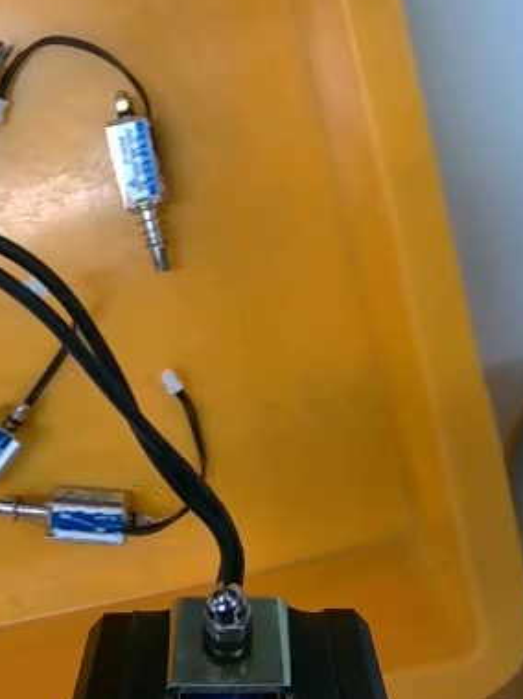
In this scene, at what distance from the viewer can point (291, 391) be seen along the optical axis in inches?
10.70

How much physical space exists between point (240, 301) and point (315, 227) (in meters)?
0.038

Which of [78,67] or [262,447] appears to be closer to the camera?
[78,67]

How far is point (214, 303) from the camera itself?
0.865 ft

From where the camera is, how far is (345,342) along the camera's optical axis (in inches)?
10.52

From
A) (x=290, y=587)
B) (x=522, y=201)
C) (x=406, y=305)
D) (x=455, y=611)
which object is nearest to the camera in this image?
(x=406, y=305)

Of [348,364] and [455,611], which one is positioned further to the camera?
[348,364]

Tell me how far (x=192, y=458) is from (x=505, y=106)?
0.559 feet

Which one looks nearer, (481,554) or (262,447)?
(481,554)

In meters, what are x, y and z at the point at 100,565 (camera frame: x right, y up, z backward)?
(-0.063, -0.084, -0.288)

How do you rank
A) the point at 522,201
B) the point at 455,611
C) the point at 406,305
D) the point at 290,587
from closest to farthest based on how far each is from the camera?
the point at 406,305
the point at 455,611
the point at 522,201
the point at 290,587

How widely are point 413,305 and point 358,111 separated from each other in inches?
2.13

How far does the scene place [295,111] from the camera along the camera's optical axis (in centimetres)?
24.8

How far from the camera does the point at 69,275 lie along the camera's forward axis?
261 mm

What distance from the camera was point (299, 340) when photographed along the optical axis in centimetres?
26.7

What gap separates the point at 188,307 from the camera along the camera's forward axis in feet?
0.866

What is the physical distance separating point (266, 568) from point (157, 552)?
0.140ft

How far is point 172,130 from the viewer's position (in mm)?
249

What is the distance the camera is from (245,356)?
269mm

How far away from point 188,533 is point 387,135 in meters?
0.171

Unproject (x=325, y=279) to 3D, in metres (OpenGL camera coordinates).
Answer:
(0.023, 0.026, -0.262)

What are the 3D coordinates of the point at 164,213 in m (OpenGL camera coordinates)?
(-0.035, 0.049, -0.256)

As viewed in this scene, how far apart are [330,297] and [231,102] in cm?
7.8
